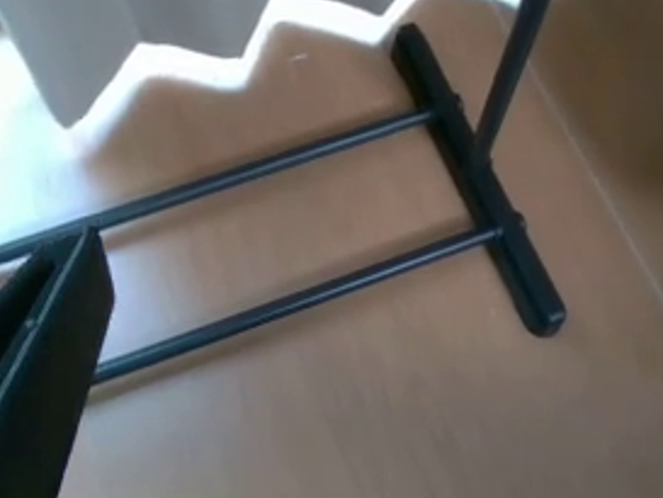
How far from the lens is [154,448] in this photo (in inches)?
31.08

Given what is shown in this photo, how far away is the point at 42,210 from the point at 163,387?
249 mm

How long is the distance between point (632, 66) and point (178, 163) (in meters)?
0.574

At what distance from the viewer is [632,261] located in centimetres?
88.9

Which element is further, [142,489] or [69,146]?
[69,146]

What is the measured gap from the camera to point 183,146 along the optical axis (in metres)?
0.930

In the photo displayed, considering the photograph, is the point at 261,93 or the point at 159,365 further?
the point at 261,93

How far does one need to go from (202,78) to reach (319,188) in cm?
20.2

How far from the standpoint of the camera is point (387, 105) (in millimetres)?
964

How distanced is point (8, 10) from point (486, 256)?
21.24 inches

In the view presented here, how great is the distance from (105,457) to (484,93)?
60.2cm

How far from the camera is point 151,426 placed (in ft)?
2.620

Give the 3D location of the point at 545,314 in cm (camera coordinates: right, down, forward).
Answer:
(22.4, 6.9, 82.8)

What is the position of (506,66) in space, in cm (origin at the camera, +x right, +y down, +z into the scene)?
(15.9, -16.6, 72.8)

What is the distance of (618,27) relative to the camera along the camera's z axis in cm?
102.1

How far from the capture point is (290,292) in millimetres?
862

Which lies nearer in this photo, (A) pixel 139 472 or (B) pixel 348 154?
(A) pixel 139 472

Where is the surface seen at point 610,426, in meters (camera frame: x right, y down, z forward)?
(0.290, 0.184, 0.810)

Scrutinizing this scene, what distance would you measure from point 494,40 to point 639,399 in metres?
0.475

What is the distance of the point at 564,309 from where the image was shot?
2.725 feet

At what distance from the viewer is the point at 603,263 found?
0.887 metres
